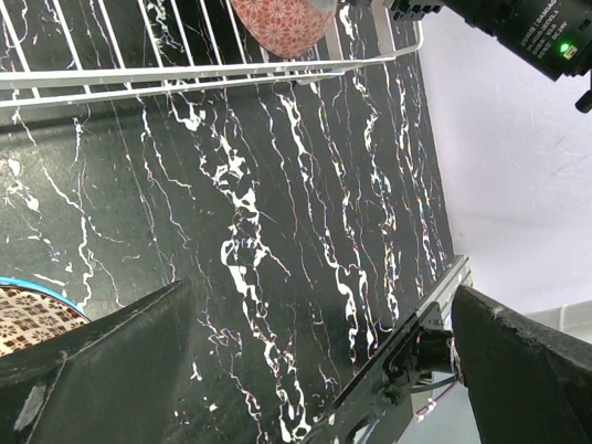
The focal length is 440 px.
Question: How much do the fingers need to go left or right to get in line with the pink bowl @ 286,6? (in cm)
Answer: 3.0 centimetres left, roughly.

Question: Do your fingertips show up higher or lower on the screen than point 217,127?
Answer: In the photo, the fingertips appear lower than point 217,127.

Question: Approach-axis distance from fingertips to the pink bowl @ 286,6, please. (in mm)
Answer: Estimated 253 millimetres.

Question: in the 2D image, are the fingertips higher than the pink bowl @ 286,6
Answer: No.

